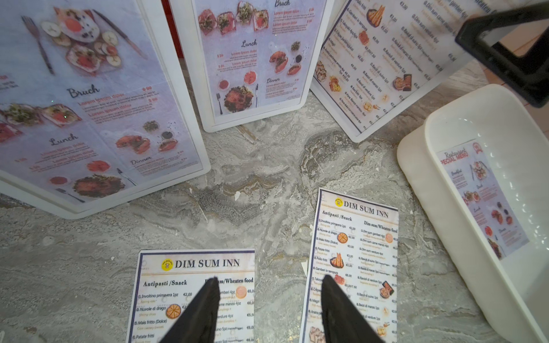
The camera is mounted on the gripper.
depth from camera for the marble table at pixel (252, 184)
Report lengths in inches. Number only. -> 10.8
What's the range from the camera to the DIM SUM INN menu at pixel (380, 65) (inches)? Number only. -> 9.7
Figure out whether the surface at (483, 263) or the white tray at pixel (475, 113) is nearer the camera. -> surface at (483, 263)
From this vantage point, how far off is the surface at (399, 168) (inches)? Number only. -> 13.1
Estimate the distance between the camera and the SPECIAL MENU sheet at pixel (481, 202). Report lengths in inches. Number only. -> 13.6
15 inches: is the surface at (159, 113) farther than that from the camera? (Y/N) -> N
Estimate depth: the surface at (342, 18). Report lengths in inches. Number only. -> 9.9
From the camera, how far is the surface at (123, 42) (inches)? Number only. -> 4.7
